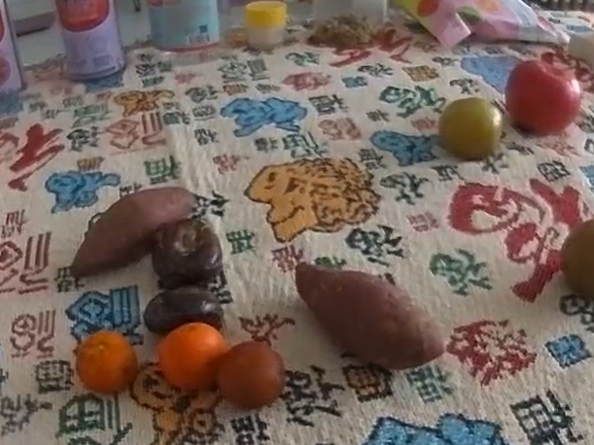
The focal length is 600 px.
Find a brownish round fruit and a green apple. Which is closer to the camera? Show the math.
Brownish round fruit: at (252, 374), depth ≈ 27.5 cm
Green apple: at (471, 128), depth ≈ 43.2 cm
Comparison: 27.5 < 43.2
Closer: brownish round fruit
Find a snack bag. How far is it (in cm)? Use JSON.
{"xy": [471, 12], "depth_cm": 61.3}
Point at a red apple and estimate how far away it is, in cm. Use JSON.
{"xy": [543, 97], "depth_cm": 46.0}
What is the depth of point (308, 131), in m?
0.486
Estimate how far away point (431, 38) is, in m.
0.650
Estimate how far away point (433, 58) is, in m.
0.610
